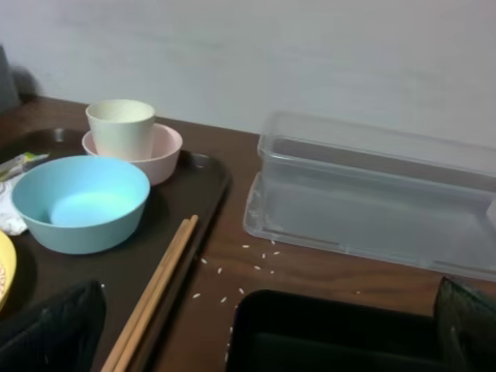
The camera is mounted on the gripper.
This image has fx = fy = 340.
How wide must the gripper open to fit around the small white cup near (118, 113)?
65mm.
